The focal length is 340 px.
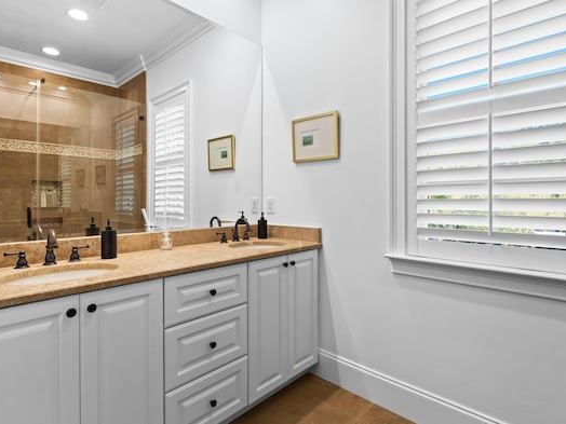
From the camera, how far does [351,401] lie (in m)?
1.99

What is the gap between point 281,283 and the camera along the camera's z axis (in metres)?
1.94

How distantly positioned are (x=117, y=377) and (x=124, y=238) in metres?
0.77

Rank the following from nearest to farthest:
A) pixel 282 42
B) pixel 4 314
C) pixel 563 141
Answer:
pixel 4 314, pixel 563 141, pixel 282 42

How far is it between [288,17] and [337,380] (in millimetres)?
2451

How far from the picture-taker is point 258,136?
8.32 ft

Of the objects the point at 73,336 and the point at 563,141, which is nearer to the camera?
the point at 73,336

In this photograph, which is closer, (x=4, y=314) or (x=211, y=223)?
(x=4, y=314)

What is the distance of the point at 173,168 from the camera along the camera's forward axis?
6.81 feet

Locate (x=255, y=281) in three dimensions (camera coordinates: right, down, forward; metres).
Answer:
(-0.15, 0.36, 1.79)

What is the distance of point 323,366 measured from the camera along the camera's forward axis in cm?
223

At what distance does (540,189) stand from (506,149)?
0.22 m

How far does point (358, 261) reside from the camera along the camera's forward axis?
2.06 m

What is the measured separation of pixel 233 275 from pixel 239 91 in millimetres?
1450

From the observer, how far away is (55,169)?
156cm

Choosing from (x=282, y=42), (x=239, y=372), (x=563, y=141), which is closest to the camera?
(x=563, y=141)

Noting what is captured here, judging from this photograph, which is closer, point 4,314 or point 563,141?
point 4,314

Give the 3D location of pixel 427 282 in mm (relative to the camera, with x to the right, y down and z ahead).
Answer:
(739, 361, 1784)

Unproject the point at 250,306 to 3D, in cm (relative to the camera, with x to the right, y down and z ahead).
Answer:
(-17, 49, 176)

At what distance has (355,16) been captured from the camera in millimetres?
2022

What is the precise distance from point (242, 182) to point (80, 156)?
3.61ft

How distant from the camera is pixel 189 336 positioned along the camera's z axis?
58.4 inches

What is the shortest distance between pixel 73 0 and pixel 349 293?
85.3 inches
